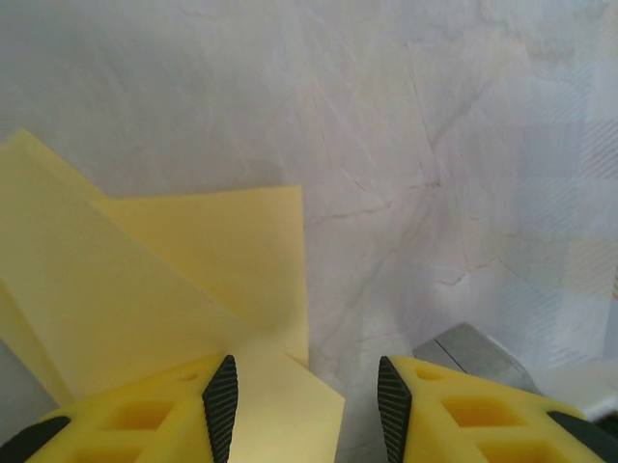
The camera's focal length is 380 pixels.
- the surface at [373, 354] distance from lens: 6 inches
- viewer distance to the surface at [90, 161]: 3 inches
- direct distance the surface at [31, 279]–the surface at [262, 441]: 3 inches
- the surface at [31, 279] range from camera: 3 inches
- the surface at [262, 441] depth estimate: 4 inches
